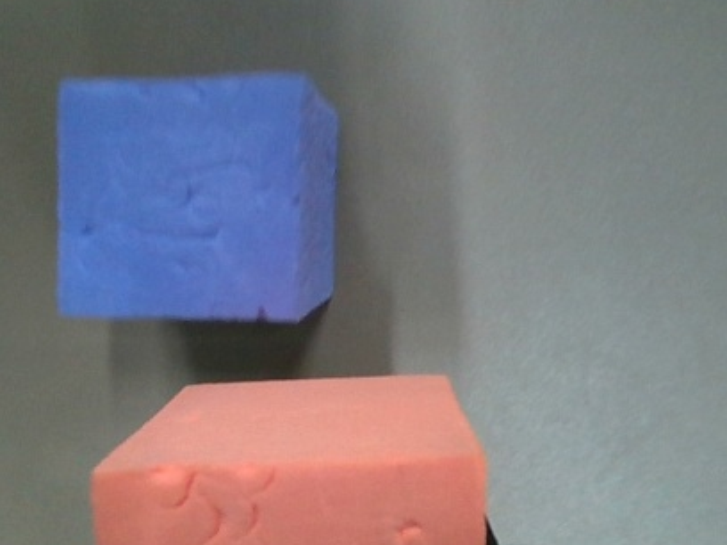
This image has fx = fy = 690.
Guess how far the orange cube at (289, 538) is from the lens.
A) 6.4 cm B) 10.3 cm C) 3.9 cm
B) 10.3 cm
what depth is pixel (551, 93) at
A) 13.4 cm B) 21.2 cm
B) 21.2 cm
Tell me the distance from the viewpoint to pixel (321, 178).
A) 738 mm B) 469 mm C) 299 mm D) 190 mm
D) 190 mm
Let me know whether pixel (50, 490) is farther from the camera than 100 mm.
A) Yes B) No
A) Yes
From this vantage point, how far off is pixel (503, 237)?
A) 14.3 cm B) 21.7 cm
B) 21.7 cm
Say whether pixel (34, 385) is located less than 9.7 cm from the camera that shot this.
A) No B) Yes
A) No
